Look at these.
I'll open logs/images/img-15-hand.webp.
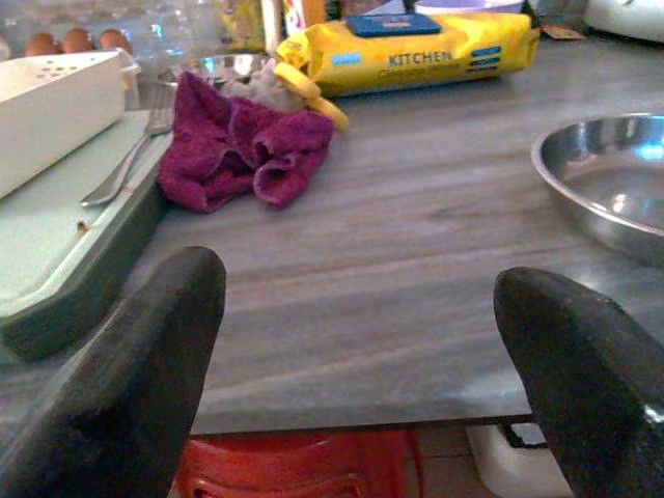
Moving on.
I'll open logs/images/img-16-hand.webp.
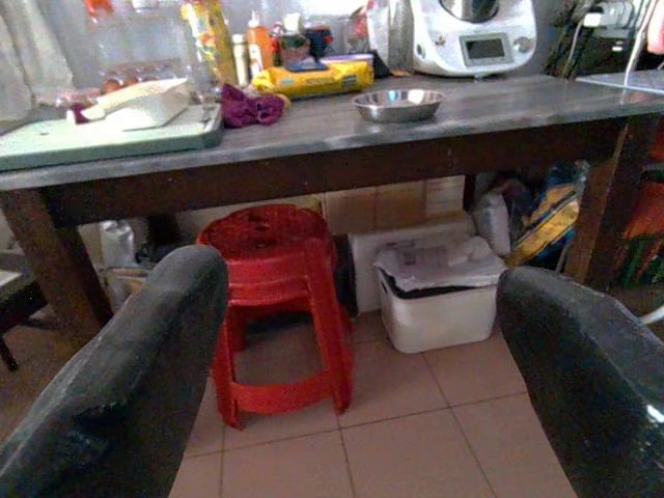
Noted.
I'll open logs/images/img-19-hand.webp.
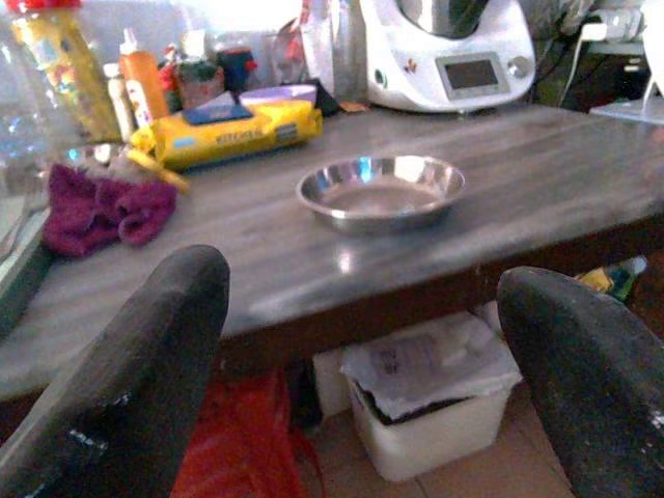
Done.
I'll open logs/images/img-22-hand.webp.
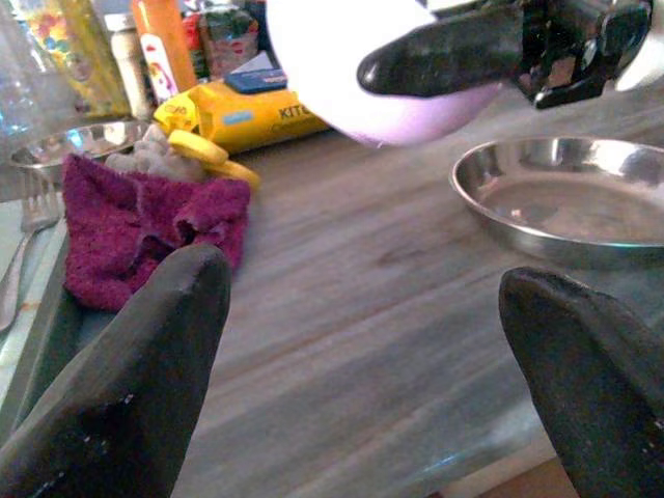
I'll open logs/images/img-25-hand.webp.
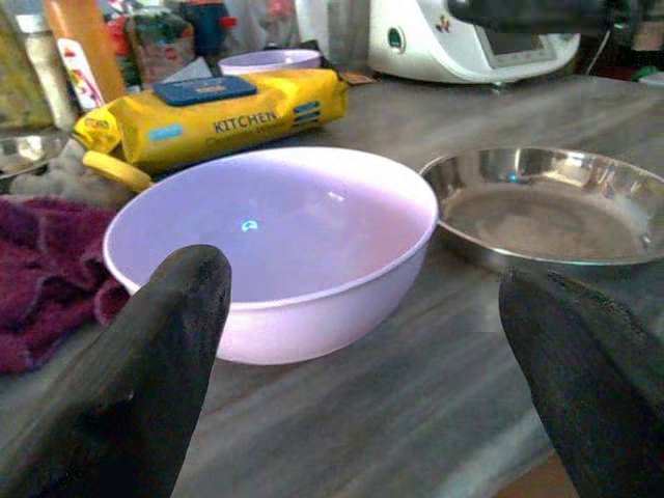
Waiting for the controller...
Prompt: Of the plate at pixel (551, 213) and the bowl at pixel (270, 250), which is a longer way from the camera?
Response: The plate

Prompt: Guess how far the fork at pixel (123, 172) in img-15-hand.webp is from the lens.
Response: Approx. 0.27 meters

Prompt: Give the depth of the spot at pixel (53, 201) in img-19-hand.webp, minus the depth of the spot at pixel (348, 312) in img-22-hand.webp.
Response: 0.20 meters

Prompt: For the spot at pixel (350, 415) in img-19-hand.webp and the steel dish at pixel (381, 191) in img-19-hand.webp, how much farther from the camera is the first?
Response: Approx. 0.62 meters

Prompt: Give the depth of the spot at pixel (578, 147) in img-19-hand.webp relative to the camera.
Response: Approx. 0.52 meters

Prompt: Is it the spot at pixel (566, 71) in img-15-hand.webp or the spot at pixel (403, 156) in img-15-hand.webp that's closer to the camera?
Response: The spot at pixel (403, 156) in img-15-hand.webp

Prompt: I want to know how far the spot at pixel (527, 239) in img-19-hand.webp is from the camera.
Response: Approx. 0.34 meters

